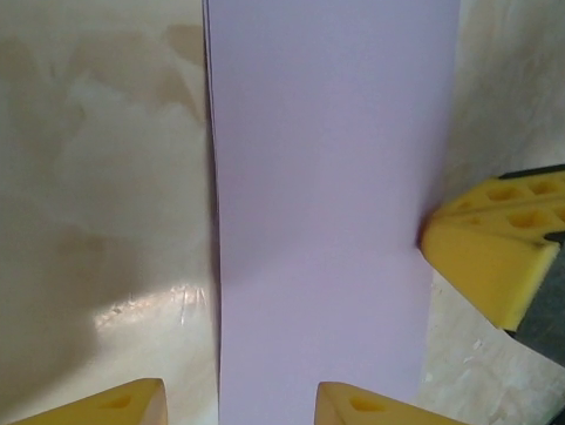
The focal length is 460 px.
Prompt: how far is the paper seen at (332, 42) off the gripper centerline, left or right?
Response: 2.4cm right.

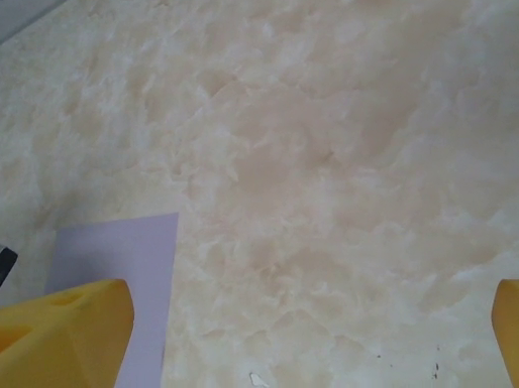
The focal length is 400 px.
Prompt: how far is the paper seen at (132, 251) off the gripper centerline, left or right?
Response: 16.2cm left.

